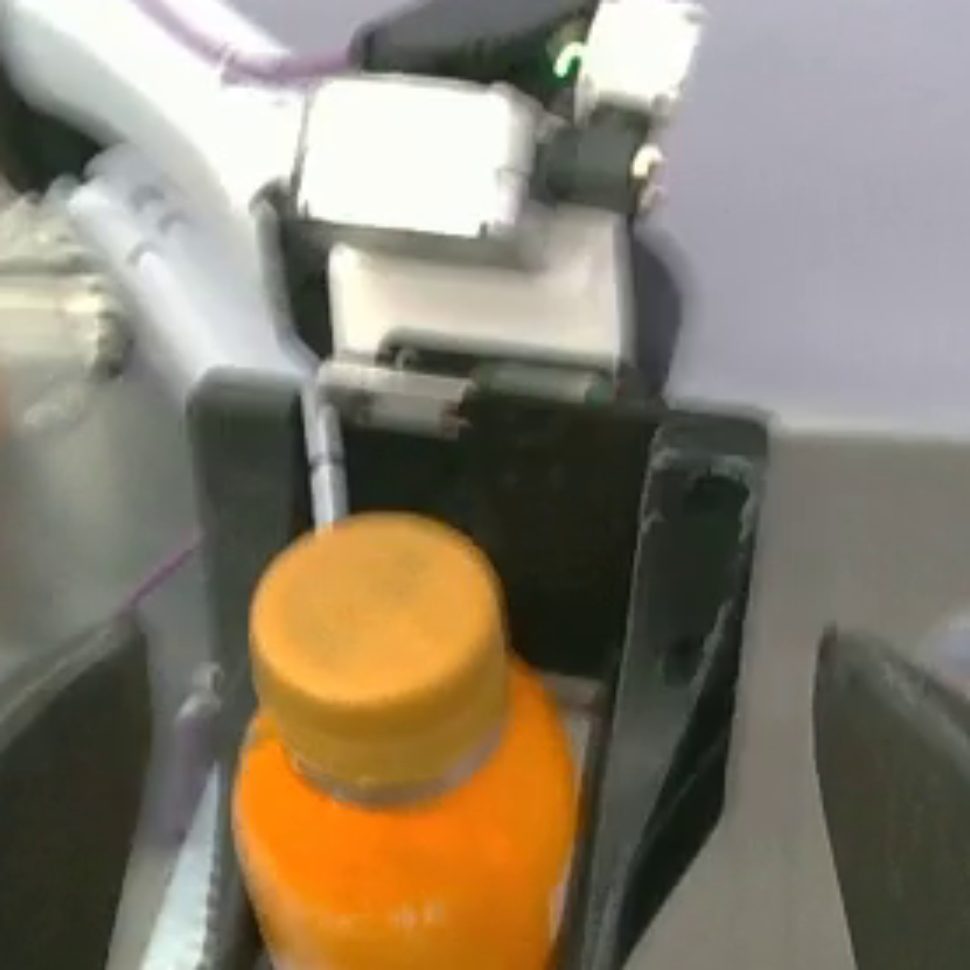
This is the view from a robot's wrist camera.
1. How far into the scene is the orange bottle @ (404,775), counting from the camera?
Somewhere near 0.216 m.
2. Range to the amber cap @ (379,635)?
I'd say 0.213 m.
3. Could you tell me whether the amber cap @ (379,635) would fit into a gap 0.088 m wide?
Yep
